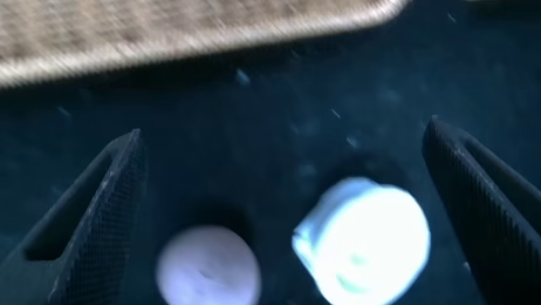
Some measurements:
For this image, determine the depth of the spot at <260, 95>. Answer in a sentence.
Along the camera's viewing axis, the spot at <260, 95> is 27.0 cm out.
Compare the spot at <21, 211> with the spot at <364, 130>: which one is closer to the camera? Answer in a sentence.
Looking at the spot at <21, 211> and the spot at <364, 130>, the camera sits closer to the spot at <21, 211>.
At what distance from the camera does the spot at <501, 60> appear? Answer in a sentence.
Judging by eye, the spot at <501, 60> is 34.4 cm from the camera.
